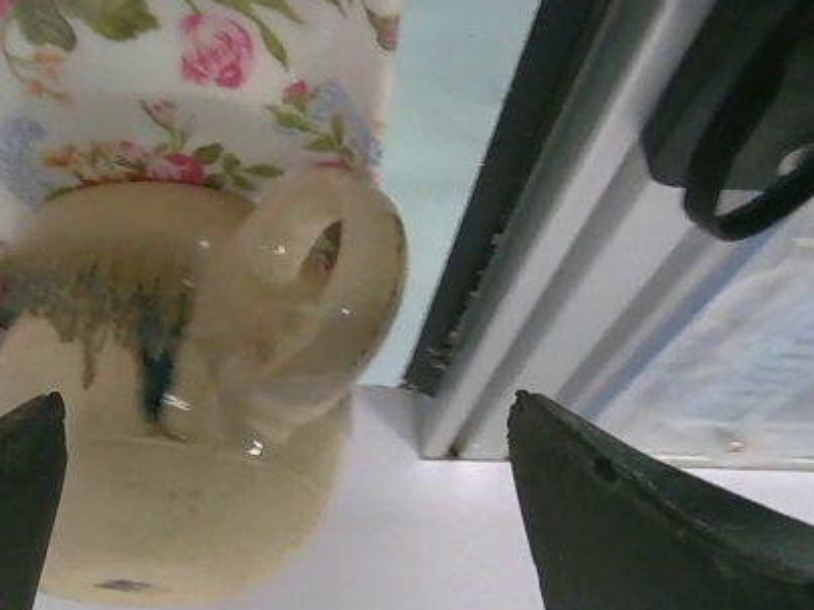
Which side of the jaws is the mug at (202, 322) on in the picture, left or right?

left

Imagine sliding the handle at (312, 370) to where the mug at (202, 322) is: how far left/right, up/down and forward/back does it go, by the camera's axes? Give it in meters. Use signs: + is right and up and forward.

-0.023, 0.009, 0.014

